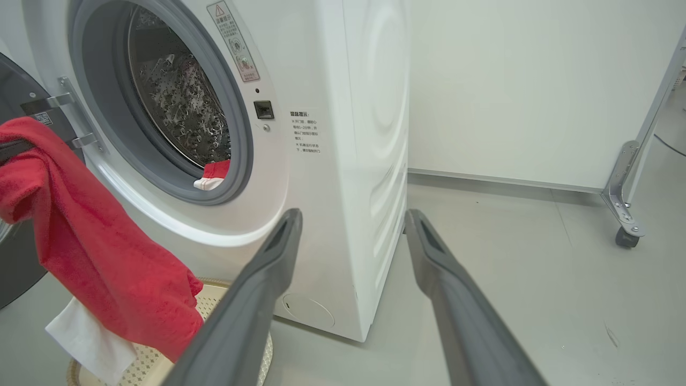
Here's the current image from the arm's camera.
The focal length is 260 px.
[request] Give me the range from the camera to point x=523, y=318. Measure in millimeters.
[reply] 541 mm or so.
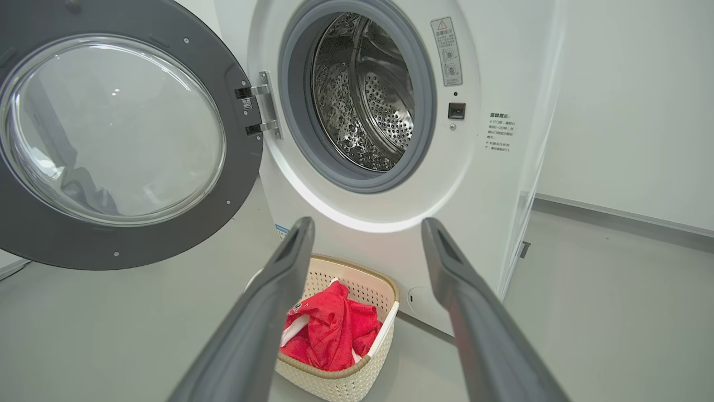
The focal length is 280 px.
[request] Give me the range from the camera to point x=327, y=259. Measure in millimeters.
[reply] 620 mm or so.
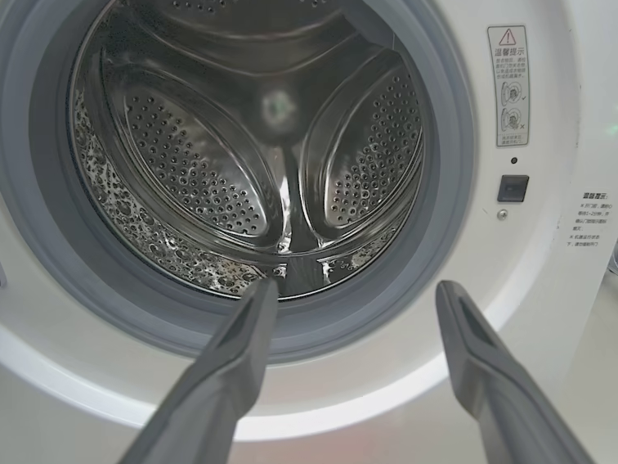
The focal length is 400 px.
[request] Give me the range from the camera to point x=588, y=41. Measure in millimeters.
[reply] 226 mm or so.
